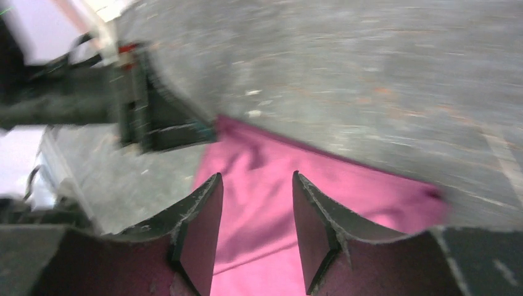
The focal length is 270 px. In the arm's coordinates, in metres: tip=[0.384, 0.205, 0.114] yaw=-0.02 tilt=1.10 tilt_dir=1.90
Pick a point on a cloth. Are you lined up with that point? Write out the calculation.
Cloth: at (256, 157)
Going straight down, the gripper lands at: (327, 177)
Gap right in the picture ≈ -0.078 m
Gap up in the picture ≈ 0.021 m
Picture right, in the arm's axes = (cos(yaw), sin(yaw)) = (cos(-0.02), sin(-0.02)) = (1.000, -0.020)
Picture up, in the arm's axes = (-sin(yaw), cos(yaw)) = (0.020, 1.000)
Move = gap right × picture right + gap up × picture up = -0.078 × (1.000, -0.020) + 0.021 × (0.020, 1.000) = (-0.078, 0.023) m
New position = tip + move = (0.384, 0.205) + (-0.078, 0.023) = (0.306, 0.228) m
Length of the move = √((-0.078)² + 0.023²) = 0.081 m
Lined up (within 0.02 m)? 0.081 ≥ 0.02, so no
